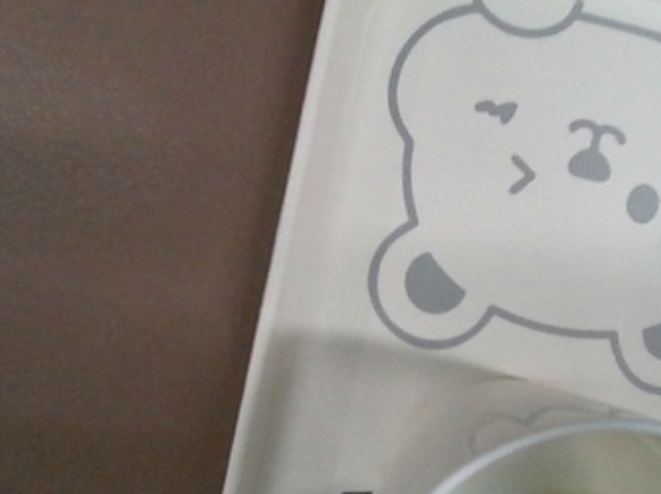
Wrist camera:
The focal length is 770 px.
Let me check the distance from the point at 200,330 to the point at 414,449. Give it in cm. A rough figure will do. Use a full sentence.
Taking depth into account, the point at 200,330 and the point at 414,449 are 6 cm apart.
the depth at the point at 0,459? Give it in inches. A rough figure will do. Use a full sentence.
Relative to the camera, the point at 0,459 sits at a depth of 8 in.
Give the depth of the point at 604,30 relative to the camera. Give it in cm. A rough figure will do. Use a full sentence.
The point at 604,30 has a depth from the camera of 18 cm.
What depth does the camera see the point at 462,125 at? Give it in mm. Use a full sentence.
Looking through the camera, the point at 462,125 is about 184 mm away.
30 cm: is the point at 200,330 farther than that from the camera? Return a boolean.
False
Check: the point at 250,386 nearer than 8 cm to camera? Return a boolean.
False
